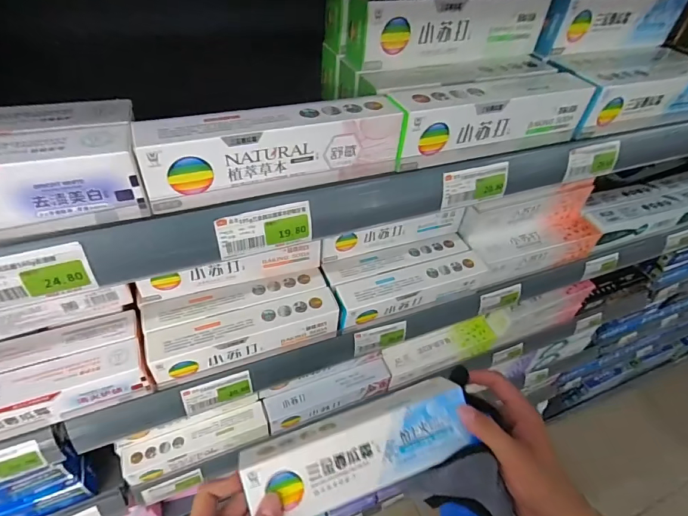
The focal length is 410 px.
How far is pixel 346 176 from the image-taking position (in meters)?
0.361

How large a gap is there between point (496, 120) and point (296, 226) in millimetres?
215

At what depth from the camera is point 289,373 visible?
68.5cm

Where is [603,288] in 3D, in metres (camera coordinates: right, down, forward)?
(0.588, 0.070, 0.924)

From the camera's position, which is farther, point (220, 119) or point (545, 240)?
point (545, 240)

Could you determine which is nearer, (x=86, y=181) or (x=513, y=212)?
(x=86, y=181)

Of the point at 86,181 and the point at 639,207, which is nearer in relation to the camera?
the point at 86,181

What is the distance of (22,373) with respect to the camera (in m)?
0.417

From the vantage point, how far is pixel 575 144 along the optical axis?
17.85 inches

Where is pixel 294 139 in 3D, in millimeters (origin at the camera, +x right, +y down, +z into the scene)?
(-39, -93, 319)

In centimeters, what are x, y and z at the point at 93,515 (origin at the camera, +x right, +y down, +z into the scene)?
(-36.9, 37.8, 59.9)

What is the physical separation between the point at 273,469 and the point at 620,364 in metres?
1.547

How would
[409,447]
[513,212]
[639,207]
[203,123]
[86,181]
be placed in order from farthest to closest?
[639,207] → [513,212] → [409,447] → [203,123] → [86,181]

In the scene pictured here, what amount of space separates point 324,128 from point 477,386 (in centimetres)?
30.0

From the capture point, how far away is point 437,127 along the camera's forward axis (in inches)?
14.23

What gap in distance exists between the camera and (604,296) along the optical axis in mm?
935

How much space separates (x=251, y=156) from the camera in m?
0.313

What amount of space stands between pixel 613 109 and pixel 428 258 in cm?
27.4

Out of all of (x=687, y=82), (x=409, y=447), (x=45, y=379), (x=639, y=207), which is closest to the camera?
(x=409, y=447)

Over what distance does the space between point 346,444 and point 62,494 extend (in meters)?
0.474

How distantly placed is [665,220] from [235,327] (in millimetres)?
777

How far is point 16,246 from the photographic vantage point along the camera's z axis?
0.941ft

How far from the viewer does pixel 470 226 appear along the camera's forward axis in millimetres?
598
